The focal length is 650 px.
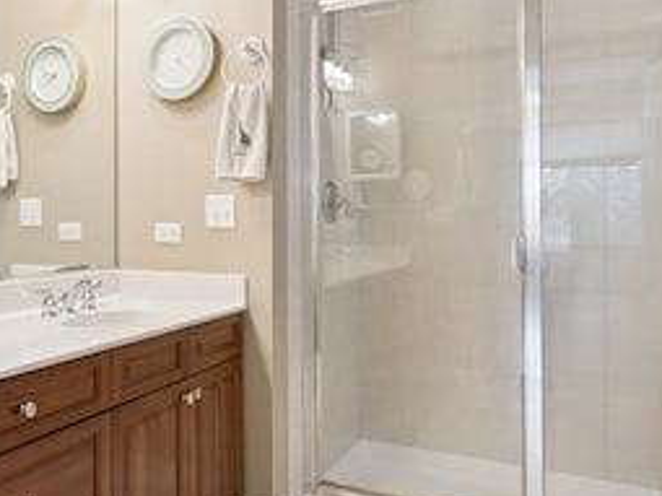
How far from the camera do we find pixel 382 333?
3.05 m

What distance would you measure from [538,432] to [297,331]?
879 millimetres

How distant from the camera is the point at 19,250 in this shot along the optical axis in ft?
6.75

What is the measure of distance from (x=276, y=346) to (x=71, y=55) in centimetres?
131

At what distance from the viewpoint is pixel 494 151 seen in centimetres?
269

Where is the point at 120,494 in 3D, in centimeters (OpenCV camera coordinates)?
(-55, 64, 163)

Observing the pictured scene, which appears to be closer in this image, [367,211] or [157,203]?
[157,203]

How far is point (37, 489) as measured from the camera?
134 cm

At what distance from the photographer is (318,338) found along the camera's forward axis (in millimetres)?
2624

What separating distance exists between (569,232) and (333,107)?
1031 mm

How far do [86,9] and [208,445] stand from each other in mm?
1655

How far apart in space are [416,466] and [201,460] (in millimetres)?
1121

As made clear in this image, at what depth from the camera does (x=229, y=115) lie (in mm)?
2242

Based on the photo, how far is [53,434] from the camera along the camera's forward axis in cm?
139

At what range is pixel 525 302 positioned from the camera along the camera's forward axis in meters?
2.49

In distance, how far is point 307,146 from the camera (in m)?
2.54

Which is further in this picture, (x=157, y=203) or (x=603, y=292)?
(x=603, y=292)

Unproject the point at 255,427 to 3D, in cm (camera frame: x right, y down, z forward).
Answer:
(-29, 63, 232)

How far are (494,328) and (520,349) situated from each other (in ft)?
0.66

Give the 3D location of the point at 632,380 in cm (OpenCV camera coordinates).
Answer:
(110, 50, 285)
